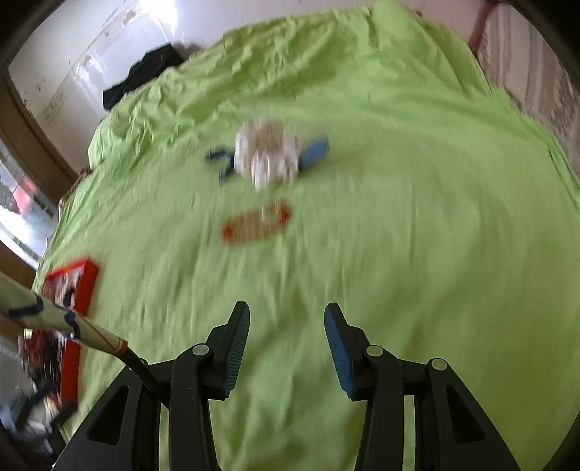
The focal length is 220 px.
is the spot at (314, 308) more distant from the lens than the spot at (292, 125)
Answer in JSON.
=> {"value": false}
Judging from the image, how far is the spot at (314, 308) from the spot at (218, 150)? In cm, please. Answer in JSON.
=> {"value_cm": 26.6}
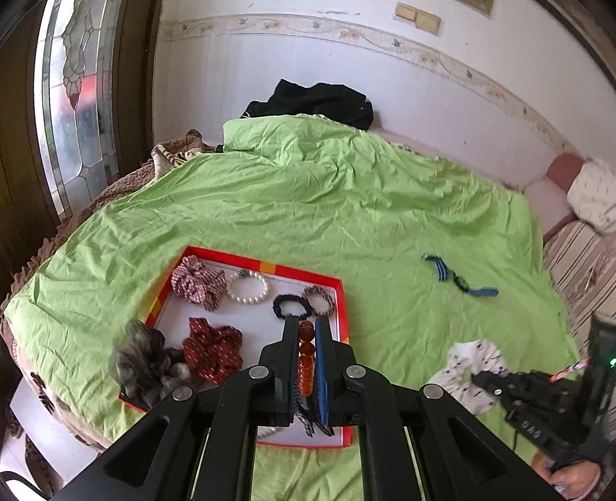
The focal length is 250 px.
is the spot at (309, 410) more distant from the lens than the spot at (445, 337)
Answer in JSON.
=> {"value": false}
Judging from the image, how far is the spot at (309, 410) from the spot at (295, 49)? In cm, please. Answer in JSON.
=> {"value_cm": 104.1}
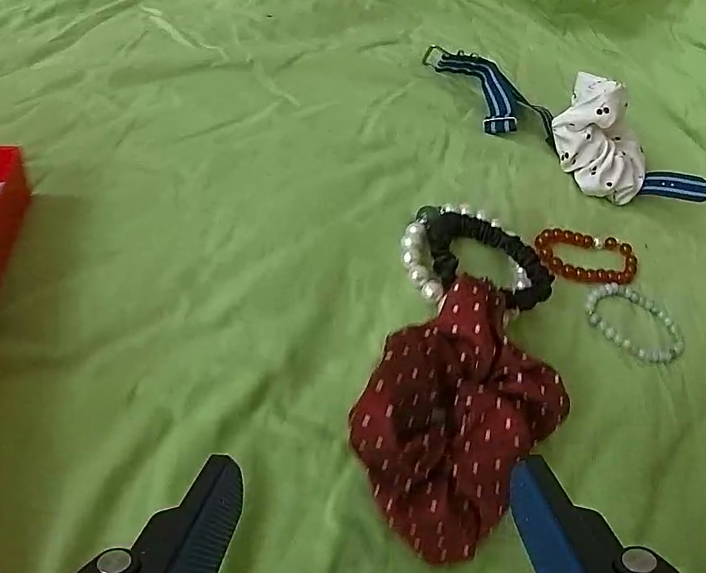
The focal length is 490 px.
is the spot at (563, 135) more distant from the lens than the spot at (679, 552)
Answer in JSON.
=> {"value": true}
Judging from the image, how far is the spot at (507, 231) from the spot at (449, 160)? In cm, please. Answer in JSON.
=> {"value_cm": 5.6}
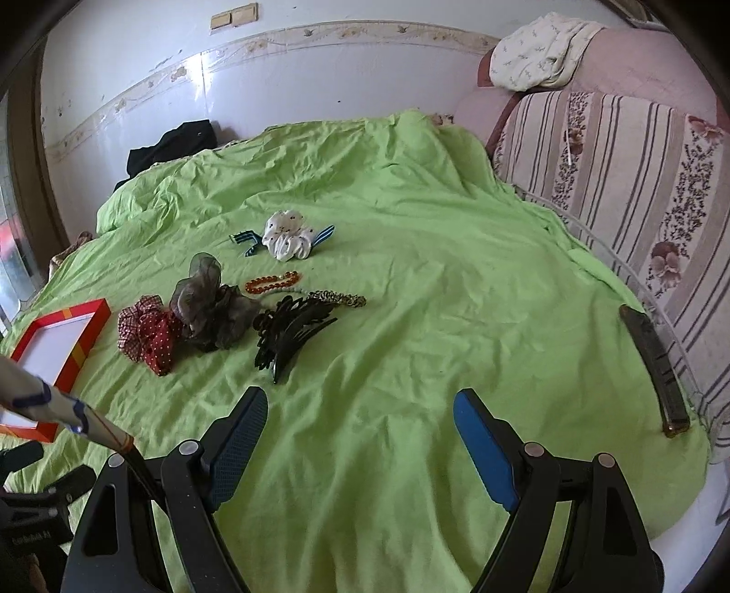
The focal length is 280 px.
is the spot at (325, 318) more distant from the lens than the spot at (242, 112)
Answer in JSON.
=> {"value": false}
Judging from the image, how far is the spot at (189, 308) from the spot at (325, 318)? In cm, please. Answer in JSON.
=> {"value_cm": 14.0}
